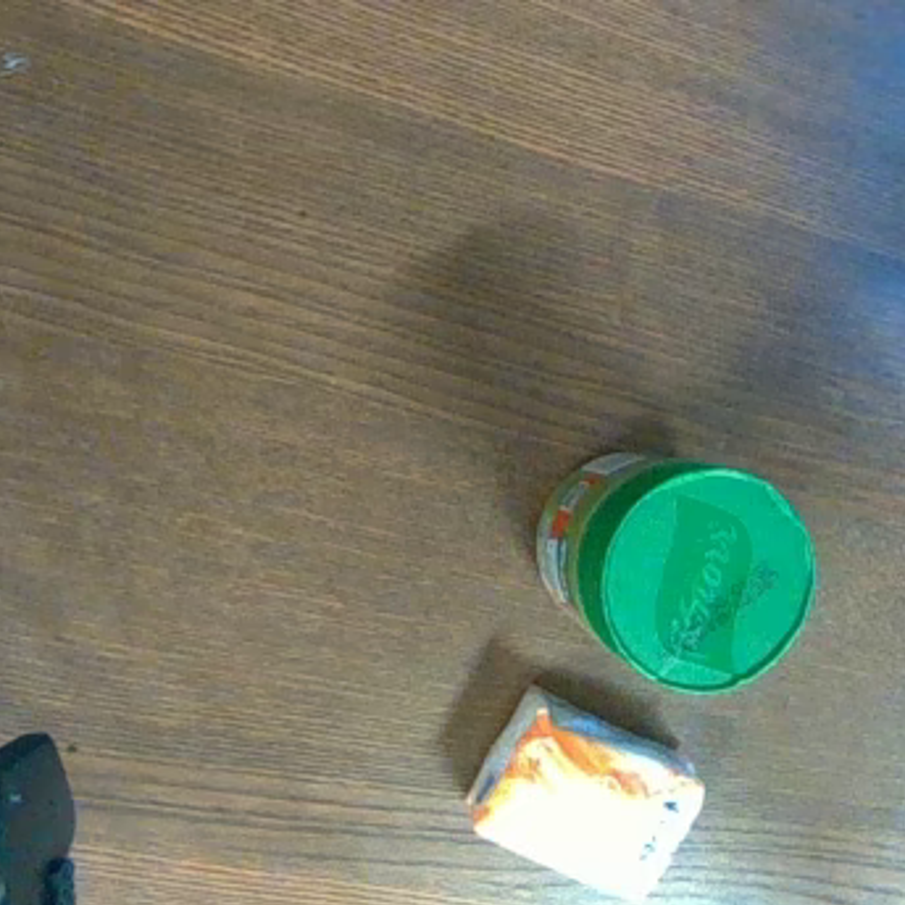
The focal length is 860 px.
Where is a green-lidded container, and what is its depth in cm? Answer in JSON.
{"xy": [672, 540], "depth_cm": 24.1}
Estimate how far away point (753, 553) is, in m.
0.246
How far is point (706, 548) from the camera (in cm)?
24.3
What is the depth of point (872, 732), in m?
0.352
